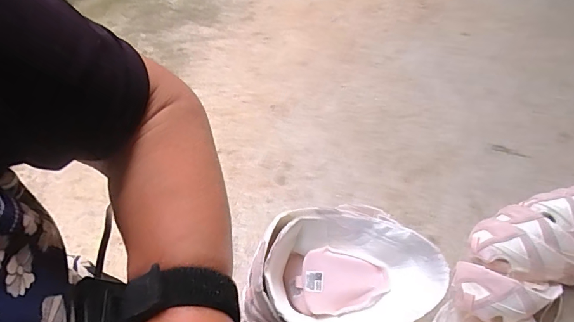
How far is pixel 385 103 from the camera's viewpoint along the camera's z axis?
45.08 inches

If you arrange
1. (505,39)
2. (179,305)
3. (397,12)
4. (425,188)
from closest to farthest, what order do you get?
(179,305) → (425,188) → (505,39) → (397,12)

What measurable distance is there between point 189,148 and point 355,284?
13.30 inches

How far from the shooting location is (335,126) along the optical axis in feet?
3.625

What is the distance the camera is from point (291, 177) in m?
0.997

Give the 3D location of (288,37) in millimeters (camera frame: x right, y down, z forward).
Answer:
(3, -415, 1414)

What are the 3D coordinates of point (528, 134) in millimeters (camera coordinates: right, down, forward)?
(605, -65, 1062)

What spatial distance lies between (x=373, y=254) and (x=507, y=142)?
0.701 meters

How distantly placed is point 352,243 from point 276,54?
95.4 centimetres

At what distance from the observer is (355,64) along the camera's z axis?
1.294 m

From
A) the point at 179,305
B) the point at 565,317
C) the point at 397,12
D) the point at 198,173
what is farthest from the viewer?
the point at 397,12

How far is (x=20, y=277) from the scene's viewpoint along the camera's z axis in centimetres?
19.0

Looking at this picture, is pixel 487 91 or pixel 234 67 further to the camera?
pixel 234 67

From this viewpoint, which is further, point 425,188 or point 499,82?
point 499,82

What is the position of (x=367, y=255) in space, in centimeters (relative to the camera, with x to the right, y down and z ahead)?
(9.9, 11.7, 51.0)

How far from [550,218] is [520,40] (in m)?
0.778

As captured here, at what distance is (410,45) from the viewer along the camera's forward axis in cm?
133.8

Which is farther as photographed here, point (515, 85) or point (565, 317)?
point (515, 85)

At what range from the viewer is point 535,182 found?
3.126 feet

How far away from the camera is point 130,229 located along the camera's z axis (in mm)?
228

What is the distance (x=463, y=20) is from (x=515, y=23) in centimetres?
15.6

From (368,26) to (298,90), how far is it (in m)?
0.391

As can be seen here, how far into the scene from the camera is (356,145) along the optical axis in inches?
41.61
